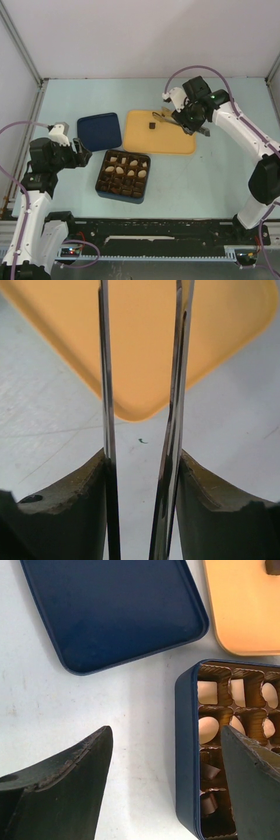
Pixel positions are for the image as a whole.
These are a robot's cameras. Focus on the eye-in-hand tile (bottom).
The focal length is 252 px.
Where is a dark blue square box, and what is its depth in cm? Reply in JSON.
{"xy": [184, 752], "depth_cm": 26.7}
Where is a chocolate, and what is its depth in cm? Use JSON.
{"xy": [207, 730], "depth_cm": 28.3}
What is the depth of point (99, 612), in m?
0.288
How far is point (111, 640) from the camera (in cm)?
28.7
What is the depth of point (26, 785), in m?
0.065
